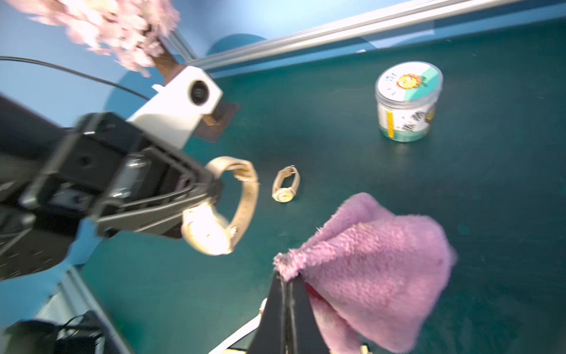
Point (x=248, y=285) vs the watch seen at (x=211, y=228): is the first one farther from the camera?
yes
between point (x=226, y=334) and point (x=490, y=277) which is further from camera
Point (x=226, y=334), by depth.
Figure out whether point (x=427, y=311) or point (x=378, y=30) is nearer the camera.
Closer: point (x=427, y=311)
